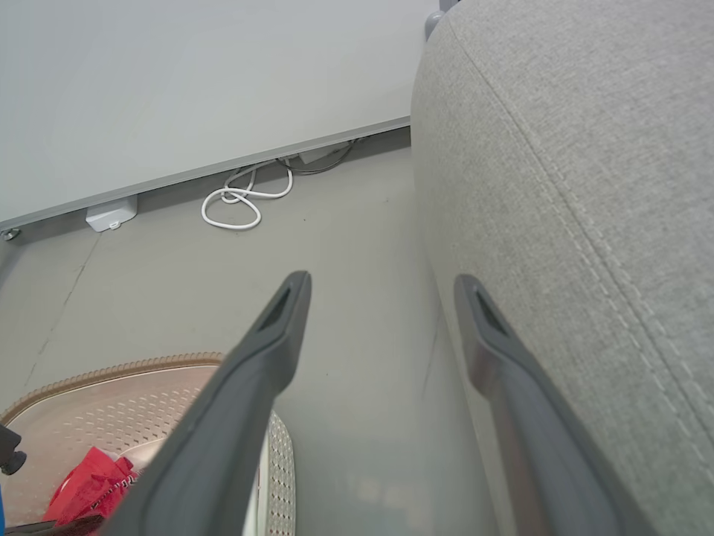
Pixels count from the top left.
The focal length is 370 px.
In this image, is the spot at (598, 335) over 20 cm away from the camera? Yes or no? no
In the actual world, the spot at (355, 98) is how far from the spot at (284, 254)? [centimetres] 30.2 cm
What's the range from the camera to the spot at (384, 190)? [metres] 0.678 m
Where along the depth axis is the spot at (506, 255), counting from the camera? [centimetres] 16.4 cm
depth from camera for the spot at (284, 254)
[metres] 0.628 m
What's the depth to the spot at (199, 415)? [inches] 2.6 in
